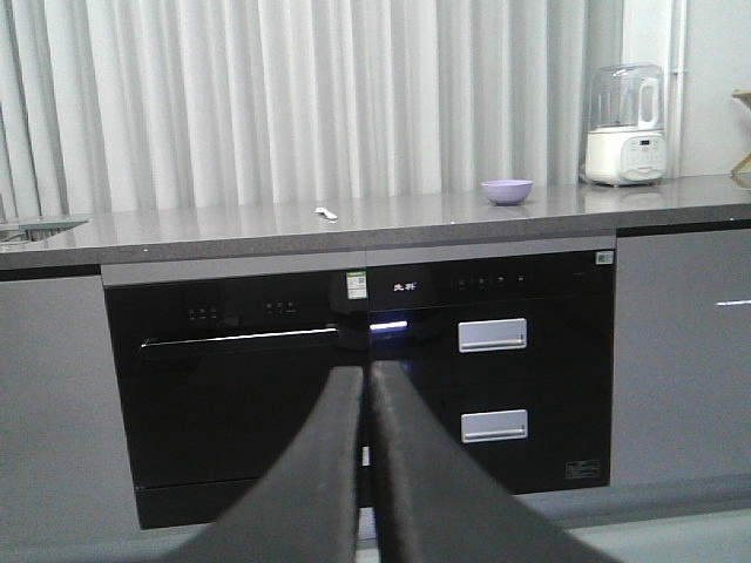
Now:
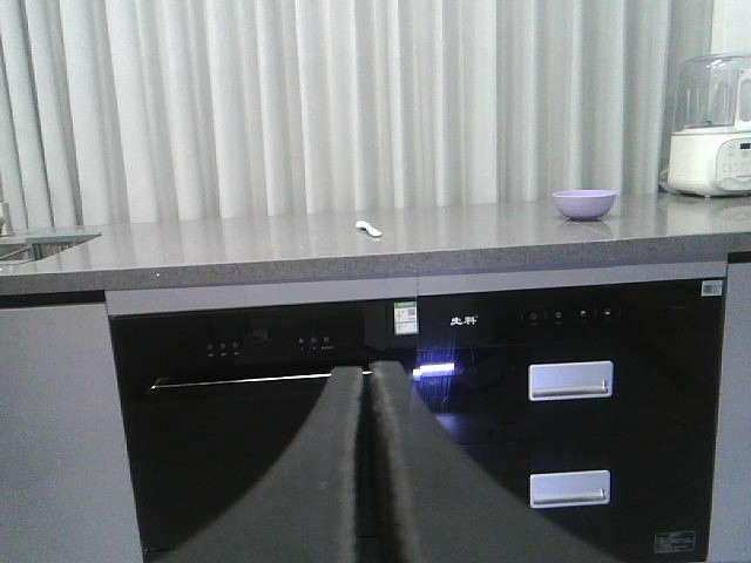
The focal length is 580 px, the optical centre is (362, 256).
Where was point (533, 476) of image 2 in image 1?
[464, 415]
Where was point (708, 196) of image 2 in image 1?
[616, 185]
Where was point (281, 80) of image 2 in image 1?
[248, 83]
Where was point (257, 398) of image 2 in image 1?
[232, 354]
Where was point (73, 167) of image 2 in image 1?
[58, 161]
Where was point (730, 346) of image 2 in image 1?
[620, 305]
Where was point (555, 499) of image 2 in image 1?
[483, 434]
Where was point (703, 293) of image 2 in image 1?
[597, 262]
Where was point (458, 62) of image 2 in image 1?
[405, 69]
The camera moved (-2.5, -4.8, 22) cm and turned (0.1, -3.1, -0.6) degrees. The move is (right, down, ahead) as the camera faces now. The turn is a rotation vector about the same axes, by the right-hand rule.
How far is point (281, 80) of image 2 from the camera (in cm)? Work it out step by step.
In image 1: (248, 83)
Lens distortion: small
Without the rotation = (248, 83) rotated by (-0.1, 3.1, 0.6) degrees = (282, 85)
Shift in y = 85 − 80 = 5 px, too small to triangulate
Estimated depth ≈ 165.3 cm
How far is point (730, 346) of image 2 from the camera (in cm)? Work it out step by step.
In image 1: (620, 305)
Lens distortion: small
Without the rotation = (620, 305) rotated by (-0.1, 3.1, 0.6) degrees = (658, 310)
Shift in x = 658 − 730 = -72 px
Pixels from centre = 658 − 362 = 296 px
Depth = (focal length × move right − pixels from centre × move ahead) ÷ shift = (580 × (-2.5) − 296 × 22) ÷ (-72) = (-1450 − 6512) ÷ (-72) = -7962 ÷ (-72) = 110.6 cm
